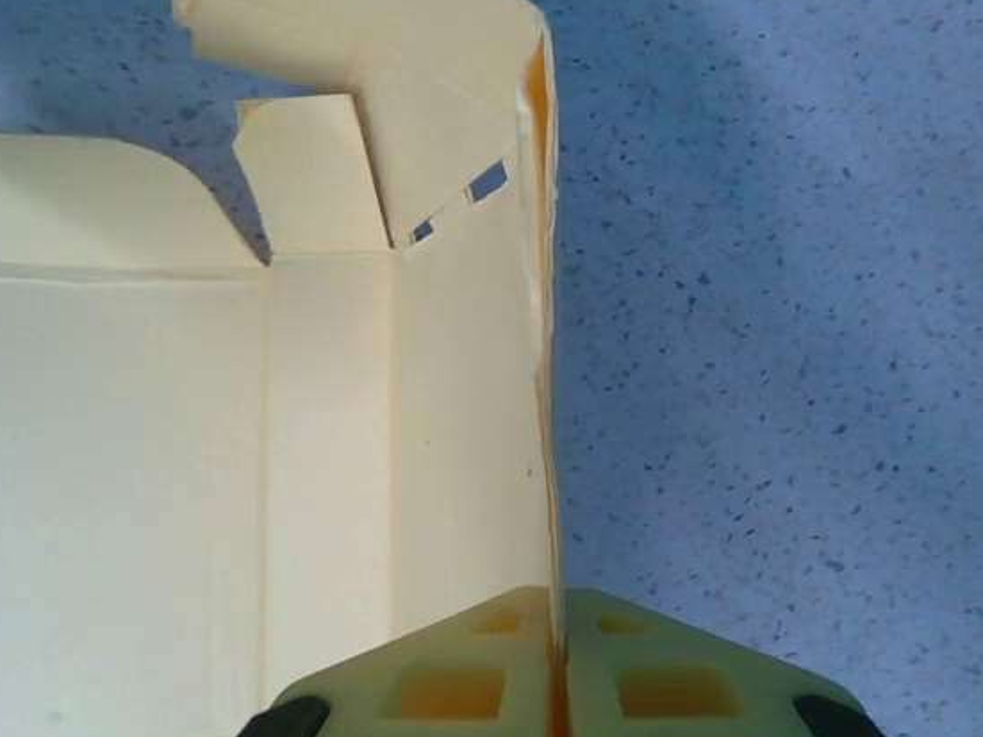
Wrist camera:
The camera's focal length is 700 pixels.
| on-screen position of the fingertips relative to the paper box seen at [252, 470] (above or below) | Below |
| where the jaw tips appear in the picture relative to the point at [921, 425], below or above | Below |
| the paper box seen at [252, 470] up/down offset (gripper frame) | Down by 4.4cm |
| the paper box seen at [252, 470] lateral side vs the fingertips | Left |
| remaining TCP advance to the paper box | 9.8cm |
